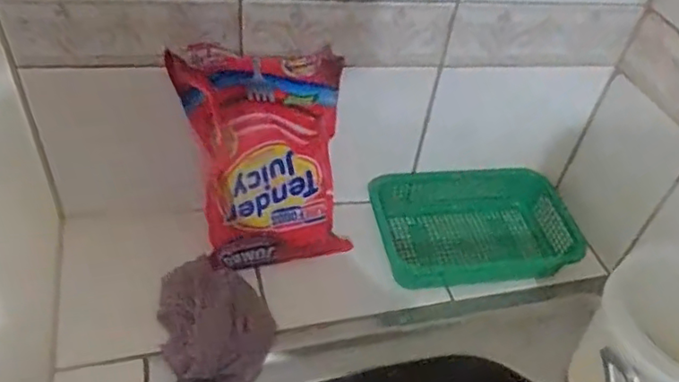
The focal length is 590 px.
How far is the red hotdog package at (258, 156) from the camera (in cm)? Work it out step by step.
Edge pixels: (248, 55), (248, 268)
Real size ≈ 21.7 cm
Size in pixels = 268 - 55 = 213 px
Distance = focal length * real size / size in pixels = 590 * 21.7 / 213 = 60.1 cm
